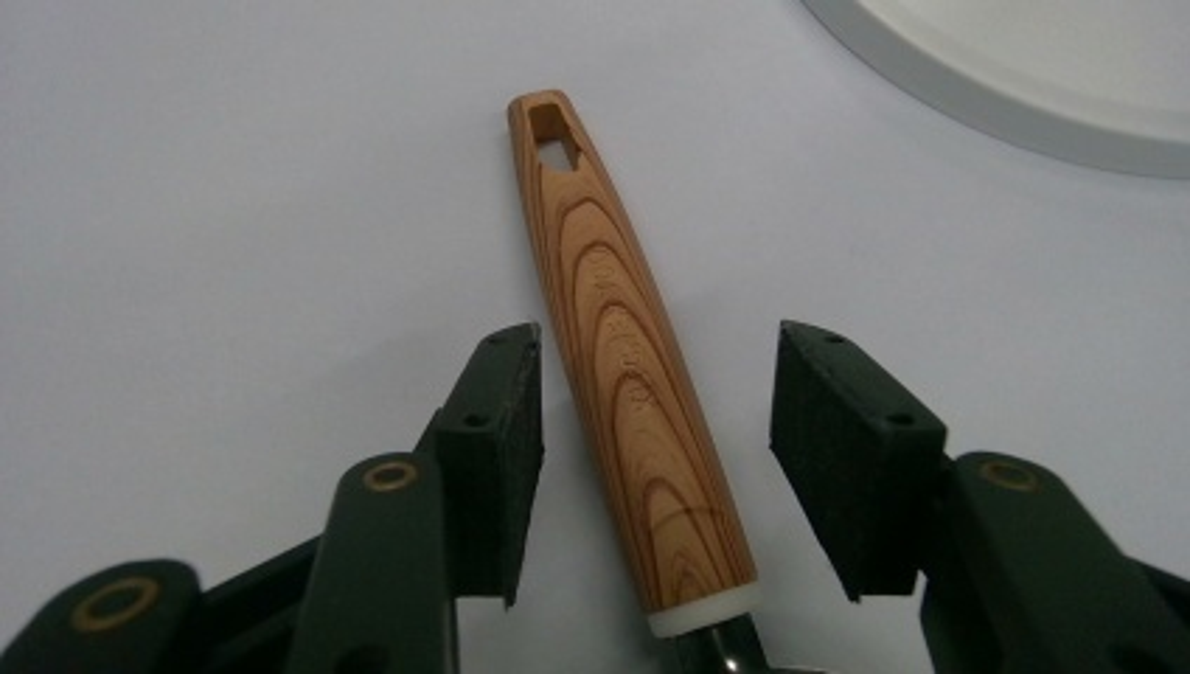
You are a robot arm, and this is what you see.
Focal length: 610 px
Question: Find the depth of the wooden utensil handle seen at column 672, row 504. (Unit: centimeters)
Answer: 10.3 cm

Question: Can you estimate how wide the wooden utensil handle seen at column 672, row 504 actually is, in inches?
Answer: 0.8 in

